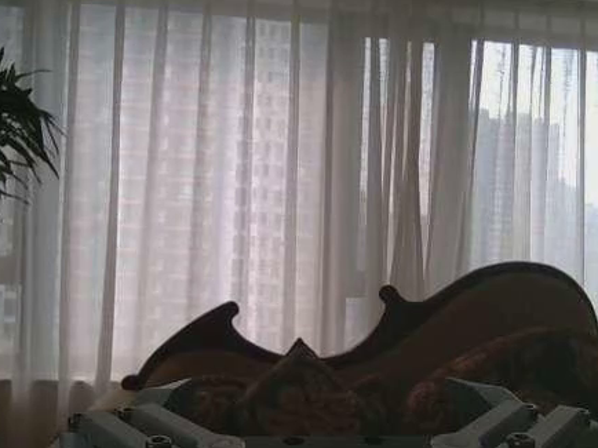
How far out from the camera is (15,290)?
2.311m

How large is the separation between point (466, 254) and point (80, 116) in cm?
185.3

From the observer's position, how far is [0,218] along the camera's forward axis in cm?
233.3

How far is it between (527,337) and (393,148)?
114.0cm

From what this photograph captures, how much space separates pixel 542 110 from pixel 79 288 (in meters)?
2.305

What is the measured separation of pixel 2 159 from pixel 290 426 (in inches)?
50.21

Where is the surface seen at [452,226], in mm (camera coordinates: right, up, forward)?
(720, -14, 2556)

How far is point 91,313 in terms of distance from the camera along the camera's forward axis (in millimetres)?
2309

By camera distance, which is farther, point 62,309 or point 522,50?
point 522,50

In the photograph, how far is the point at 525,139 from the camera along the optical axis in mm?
2636

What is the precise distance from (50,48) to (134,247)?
0.935 m

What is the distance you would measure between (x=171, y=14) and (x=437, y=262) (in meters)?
1.643

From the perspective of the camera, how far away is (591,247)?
260.9cm

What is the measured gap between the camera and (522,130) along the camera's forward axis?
2638 mm

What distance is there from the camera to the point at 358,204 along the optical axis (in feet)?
8.168

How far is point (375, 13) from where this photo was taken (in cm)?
256.8

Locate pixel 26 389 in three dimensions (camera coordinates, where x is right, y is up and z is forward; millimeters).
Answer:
(-1177, -714, 2262)

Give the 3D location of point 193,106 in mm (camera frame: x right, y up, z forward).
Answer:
(-469, 517, 2431)

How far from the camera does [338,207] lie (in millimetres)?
2472

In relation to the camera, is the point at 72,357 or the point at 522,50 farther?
the point at 522,50
